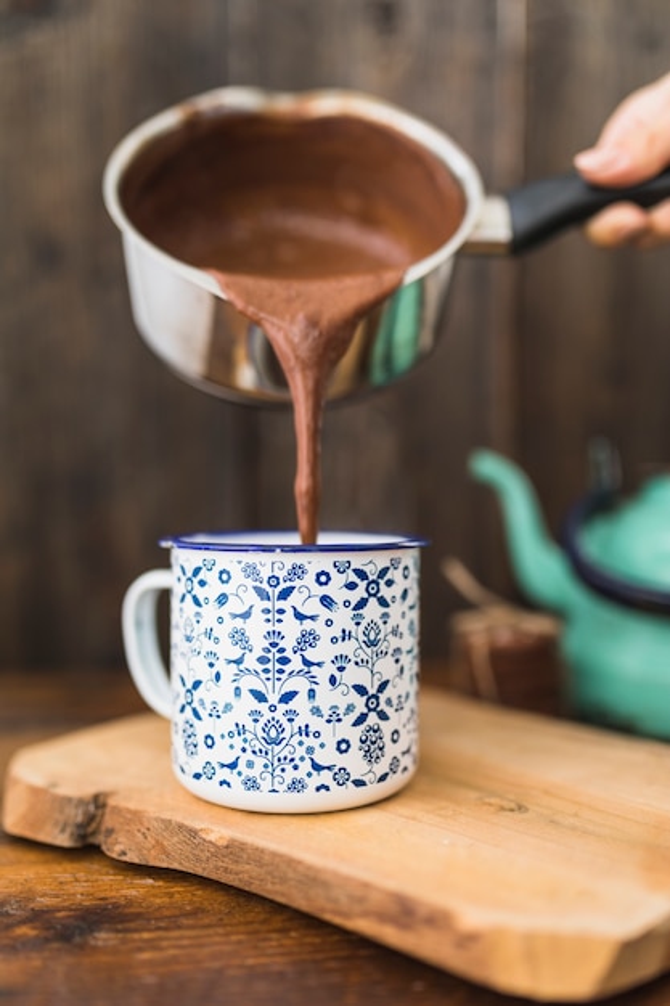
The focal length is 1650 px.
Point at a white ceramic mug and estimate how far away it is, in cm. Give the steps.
Pixel: (283, 667)
Opposite edges: (145, 574), (415, 757)
Size in the image = √((415 - 145)² + (757 - 574)²) = 326 px
Real size ≈ 10.0 cm
Distance = focal length × real size / size in the image = 1650 × 10.0 / 326 = 50.6 cm
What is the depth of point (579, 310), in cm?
78.9
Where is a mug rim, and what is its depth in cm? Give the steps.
Pixel: (291, 540)
Opposite edges: (159, 540), (426, 540)
Size in the image = 426 - 159 = 267 px
Real size ≈ 9.0 cm
Distance = focal length × real size / size in the image = 1650 × 9.0 / 267 = 55.6 cm
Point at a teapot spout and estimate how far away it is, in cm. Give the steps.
Pixel: (526, 532)
Opposite edges: (487, 450), (563, 613)
Size in the image = √((563 - 487)² + (613 - 450)²) = 180 px
Real size ≈ 7.3 cm
Distance = focal length × real size / size in the image = 1650 × 7.3 / 180 = 66.9 cm
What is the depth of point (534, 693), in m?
0.690
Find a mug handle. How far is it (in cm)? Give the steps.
Pixel: (147, 640)
Opposite edges: (142, 574), (155, 711)
Size in the image = √((155 - 142)² + (711 - 574)²) = 138 px
Real size ≈ 4.6 cm
Distance = focal length × real size / size in the image = 1650 × 4.6 / 138 = 55.0 cm
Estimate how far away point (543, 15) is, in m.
0.770
